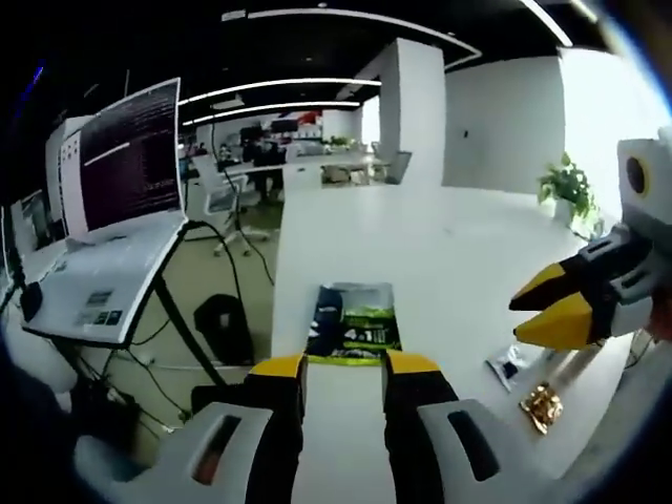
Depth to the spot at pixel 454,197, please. I'd estimate 93.1 cm.
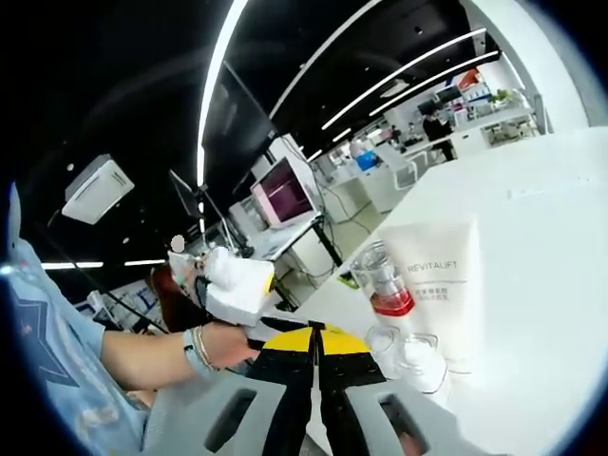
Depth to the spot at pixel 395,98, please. I'd estimate 370.7 cm.
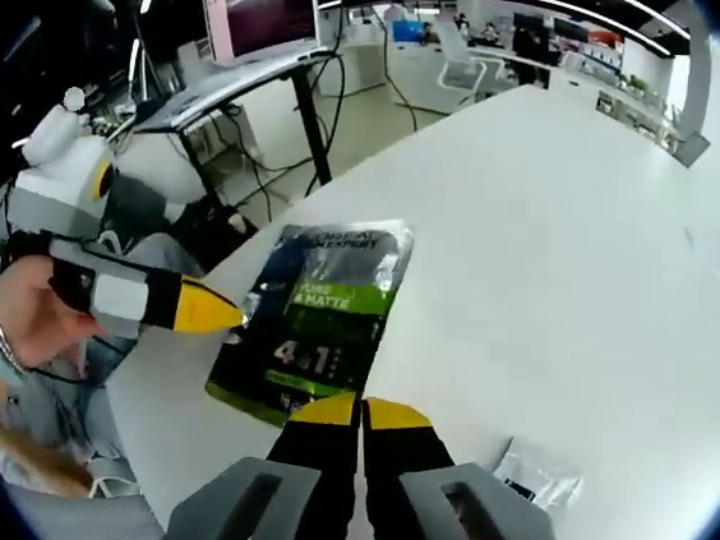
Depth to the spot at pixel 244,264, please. I'd estimate 21.7 cm.
